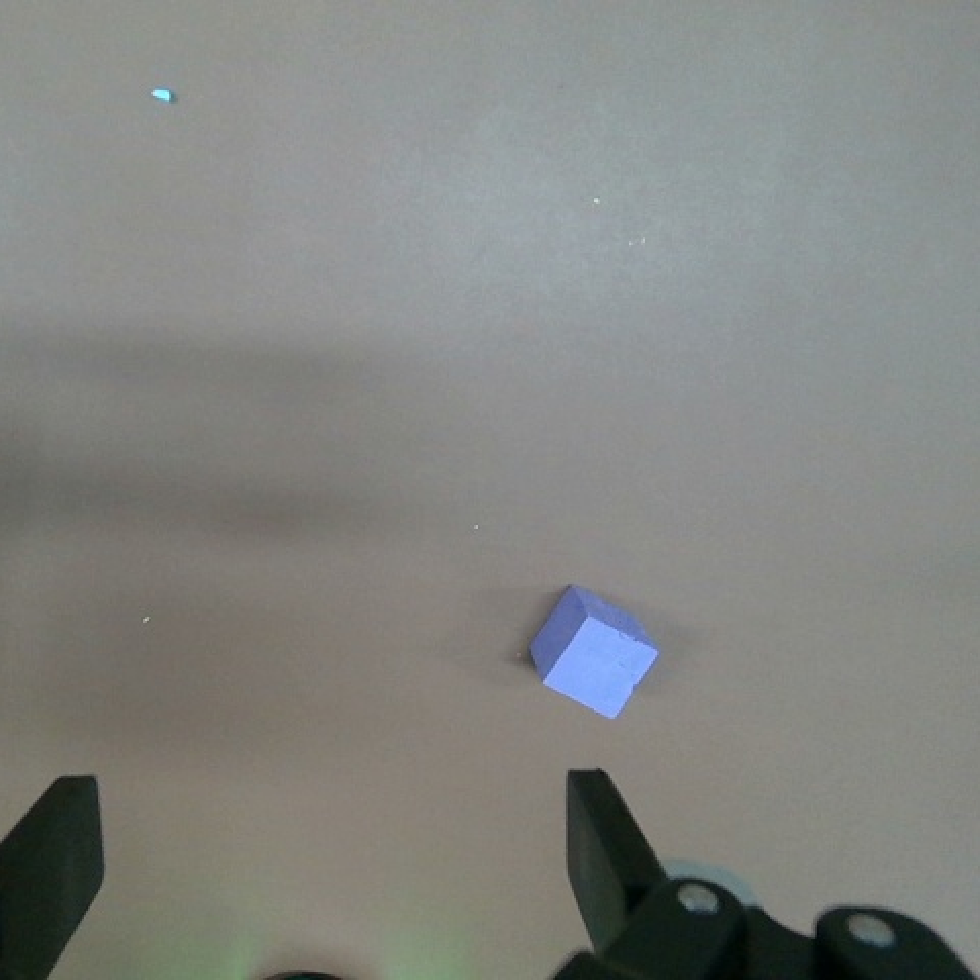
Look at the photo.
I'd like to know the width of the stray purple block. 8cm wide.
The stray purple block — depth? It's about 54cm away.
